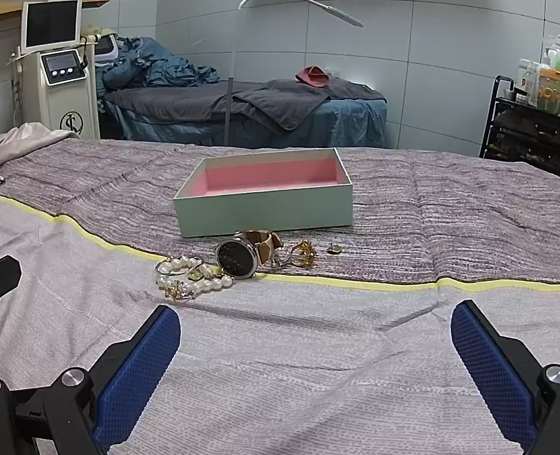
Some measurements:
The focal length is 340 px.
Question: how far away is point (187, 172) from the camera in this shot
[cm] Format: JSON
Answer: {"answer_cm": 57.8}

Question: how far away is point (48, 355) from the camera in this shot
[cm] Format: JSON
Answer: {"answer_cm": 21.4}

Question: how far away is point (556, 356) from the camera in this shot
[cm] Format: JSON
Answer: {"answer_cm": 16.6}

